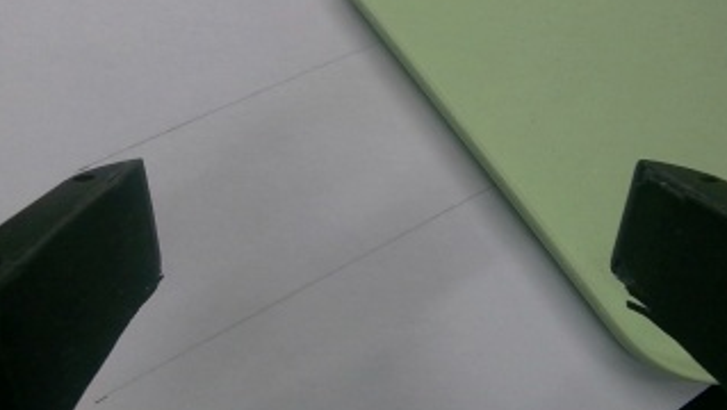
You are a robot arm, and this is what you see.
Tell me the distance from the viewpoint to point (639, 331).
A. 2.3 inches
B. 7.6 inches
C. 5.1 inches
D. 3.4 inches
B
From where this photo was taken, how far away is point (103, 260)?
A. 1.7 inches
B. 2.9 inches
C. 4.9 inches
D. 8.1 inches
B
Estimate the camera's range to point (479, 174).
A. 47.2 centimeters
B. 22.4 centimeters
B
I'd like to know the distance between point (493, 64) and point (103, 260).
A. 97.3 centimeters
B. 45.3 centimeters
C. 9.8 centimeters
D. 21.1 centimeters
D
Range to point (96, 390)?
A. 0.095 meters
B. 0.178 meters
B
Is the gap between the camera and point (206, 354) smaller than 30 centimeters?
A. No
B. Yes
B
